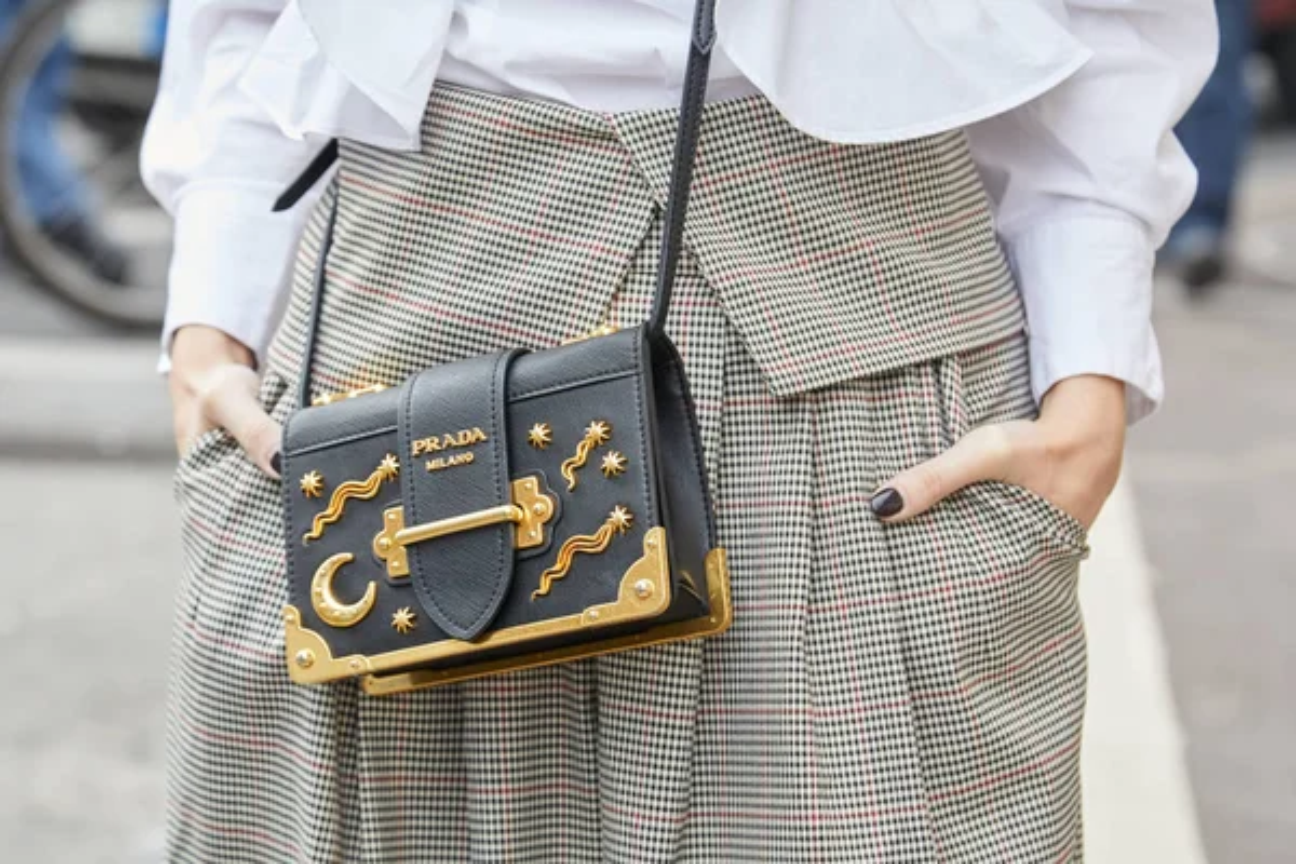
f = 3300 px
Prompt: Would a 0.03m slot accommodate the white shirt cuff at [1089, 303] widthwise?
(1) Yes (2) No
Response: 2

Prompt: Quick check: the handbag flap at [459, 489] wider than 0.1m?
(1) Yes (2) No
Response: 2

Prompt: wondering how long the gold buckle at [515, 513] is
(1) 0.10m (2) 0.05m
Response: 1

Prompt: Guess how far the gold buckle at [515, 513] is from the lens.
(1) 1.00m (2) 1.74m (3) 3.02m
Response: 2

Prompt: Along its longest axis, how long is the white shirt cuff at [1089, 303]?
(1) 0.24m (2) 0.47m (3) 0.07m (4) 0.13m
Response: 4

Prompt: Distance of the white shirt cuff at [1089, 303] from the lens?
(1) 7.29m (2) 1.91m (3) 0.98m (4) 3.73m
Response: 2

